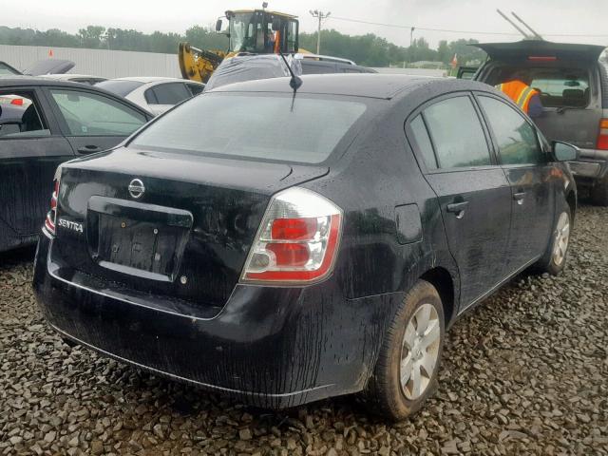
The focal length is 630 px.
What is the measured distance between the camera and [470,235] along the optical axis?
3.24 metres

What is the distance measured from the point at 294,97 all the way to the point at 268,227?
1137mm

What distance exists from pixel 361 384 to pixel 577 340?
1933mm

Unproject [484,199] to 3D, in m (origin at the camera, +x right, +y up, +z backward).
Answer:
(0.95, 0.15, -3.36)

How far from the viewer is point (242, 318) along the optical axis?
230 centimetres

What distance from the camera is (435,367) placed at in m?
3.07

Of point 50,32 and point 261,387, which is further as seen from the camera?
point 50,32

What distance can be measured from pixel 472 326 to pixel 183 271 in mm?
2298

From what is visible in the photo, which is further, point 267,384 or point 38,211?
point 38,211

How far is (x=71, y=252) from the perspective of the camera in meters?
2.77

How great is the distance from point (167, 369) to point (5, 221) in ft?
9.24

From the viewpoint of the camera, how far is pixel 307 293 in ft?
7.51

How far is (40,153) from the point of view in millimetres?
4812

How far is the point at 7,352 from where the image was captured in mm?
3484

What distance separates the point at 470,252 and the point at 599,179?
17.3 ft

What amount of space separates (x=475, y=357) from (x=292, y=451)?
1411mm

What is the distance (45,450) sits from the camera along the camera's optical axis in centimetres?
262

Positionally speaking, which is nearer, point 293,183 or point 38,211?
point 293,183

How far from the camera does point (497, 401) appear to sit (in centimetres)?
312

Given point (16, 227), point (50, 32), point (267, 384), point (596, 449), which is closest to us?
point (267, 384)

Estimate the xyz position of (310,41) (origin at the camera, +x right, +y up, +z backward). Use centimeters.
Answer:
(75, 2258, -7669)

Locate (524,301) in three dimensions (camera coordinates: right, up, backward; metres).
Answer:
(1.58, -0.53, -4.54)

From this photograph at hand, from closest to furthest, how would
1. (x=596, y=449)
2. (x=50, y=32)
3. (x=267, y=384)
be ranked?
(x=267, y=384)
(x=596, y=449)
(x=50, y=32)
